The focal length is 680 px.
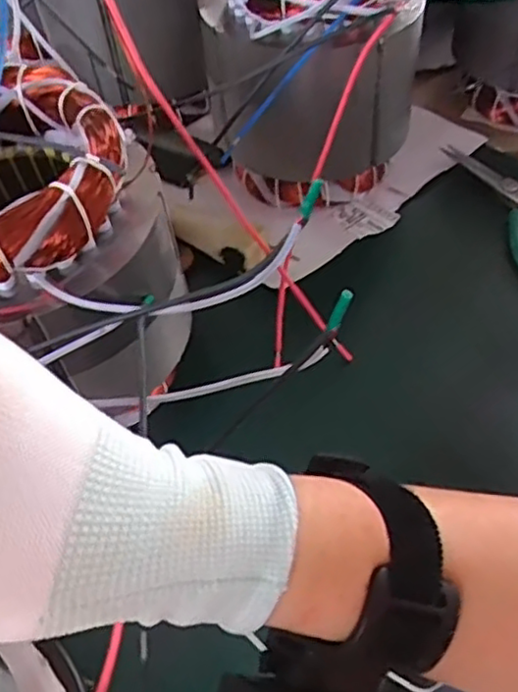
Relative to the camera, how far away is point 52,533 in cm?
16.4

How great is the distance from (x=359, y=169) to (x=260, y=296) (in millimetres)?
132

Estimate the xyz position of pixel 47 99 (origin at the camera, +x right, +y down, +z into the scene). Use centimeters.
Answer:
(-11.0, -12.9, 36.7)

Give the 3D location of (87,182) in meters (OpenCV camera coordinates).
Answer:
(-0.078, -0.075, 0.320)

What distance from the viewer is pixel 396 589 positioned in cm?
20.8

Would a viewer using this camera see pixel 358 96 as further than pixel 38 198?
Yes

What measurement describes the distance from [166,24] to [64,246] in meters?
0.327

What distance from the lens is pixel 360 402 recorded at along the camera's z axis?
0.454m

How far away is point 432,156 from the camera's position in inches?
22.69

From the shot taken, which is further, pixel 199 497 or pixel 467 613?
pixel 467 613

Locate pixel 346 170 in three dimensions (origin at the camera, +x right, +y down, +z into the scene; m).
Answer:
(0.070, -0.139, 0.536)

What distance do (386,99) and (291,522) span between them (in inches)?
14.90

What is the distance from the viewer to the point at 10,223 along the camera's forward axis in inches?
11.91

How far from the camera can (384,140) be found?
0.514 m

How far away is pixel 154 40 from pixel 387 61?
0.220 m

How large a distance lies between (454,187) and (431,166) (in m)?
0.029

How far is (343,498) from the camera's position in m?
0.216

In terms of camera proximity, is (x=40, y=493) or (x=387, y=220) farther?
(x=387, y=220)

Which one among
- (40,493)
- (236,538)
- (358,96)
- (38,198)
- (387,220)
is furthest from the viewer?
(387,220)

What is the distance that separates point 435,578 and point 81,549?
0.114 meters

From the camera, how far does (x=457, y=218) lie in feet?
1.764

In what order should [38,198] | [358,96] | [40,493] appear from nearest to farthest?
1. [40,493]
2. [38,198]
3. [358,96]

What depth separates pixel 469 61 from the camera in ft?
2.075
